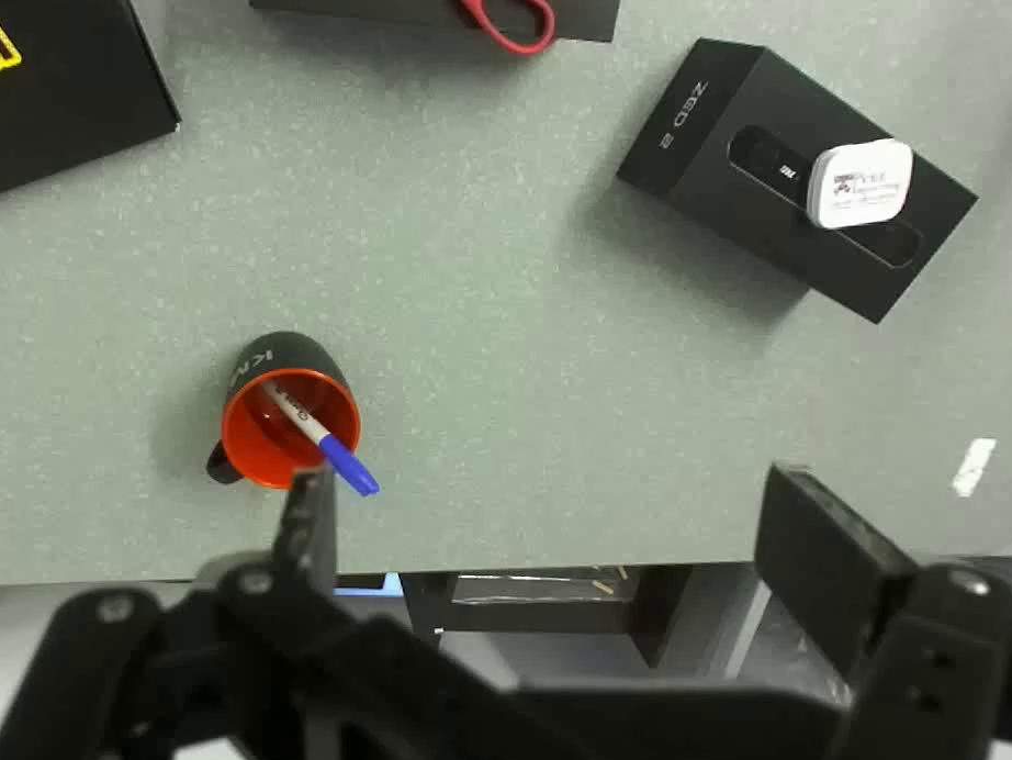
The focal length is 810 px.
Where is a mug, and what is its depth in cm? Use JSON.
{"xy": [290, 350], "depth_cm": 52.6}
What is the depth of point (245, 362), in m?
0.54
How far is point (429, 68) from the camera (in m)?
0.51
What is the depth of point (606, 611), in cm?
86.2
